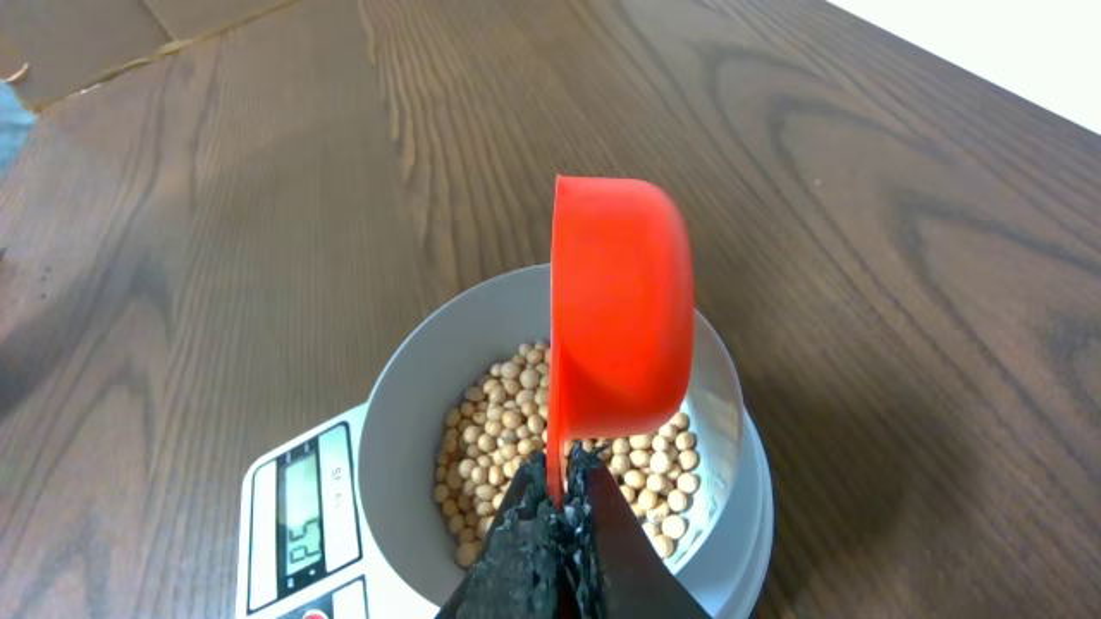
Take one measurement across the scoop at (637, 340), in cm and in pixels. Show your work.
Actual size ≈ 2.6 cm
Edges: (553, 339), (690, 342)
Apparent size = √((690 - 553)² + (342 - 339)²) = 137 px
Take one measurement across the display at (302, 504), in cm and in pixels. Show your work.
Actual size ≈ 5.0 cm
Edges: (302, 456), (302, 566)
Apparent size = 566 - 456 = 110 px
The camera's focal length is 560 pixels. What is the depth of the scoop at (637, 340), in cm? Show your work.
Depth = focal length · actual size / apparent size = 560 · 2.6 / 137 = 10.6 cm
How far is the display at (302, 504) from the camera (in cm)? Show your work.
Depth = focal length · actual size / apparent size = 560 · 5.0 / 110 = 25.5 cm
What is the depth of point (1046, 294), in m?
0.239
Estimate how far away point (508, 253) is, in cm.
34.0
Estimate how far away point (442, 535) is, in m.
0.185
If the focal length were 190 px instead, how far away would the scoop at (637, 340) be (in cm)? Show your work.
Depth = focal length · actual size / apparent size = 190 · 2.6 / 137 = 3.6 cm
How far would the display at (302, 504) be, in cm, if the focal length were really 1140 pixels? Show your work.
Depth = focal length · actual size / apparent size = 1140 · 5.0 / 110 = 51.8 cm
